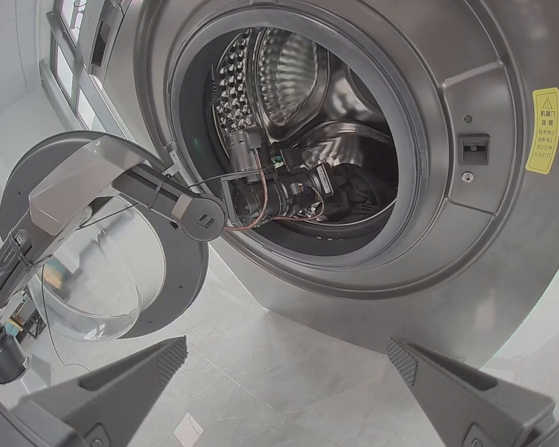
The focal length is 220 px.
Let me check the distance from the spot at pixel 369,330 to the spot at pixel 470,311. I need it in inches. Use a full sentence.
The spot at pixel 369,330 and the spot at pixel 470,311 sit about 8 in from each other.
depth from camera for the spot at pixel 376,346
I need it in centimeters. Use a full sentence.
Relative to the camera, the spot at pixel 376,346 sits at a depth of 39 cm.
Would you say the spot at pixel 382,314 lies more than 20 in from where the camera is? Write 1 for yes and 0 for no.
0
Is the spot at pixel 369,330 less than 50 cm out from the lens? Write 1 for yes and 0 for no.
1
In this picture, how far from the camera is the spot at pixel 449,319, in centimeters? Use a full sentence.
From the viewpoint of this photo, the spot at pixel 449,319 is 22 cm away.
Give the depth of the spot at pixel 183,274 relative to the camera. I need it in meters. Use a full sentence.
The distance between the lens and the spot at pixel 183,274 is 0.40 m.
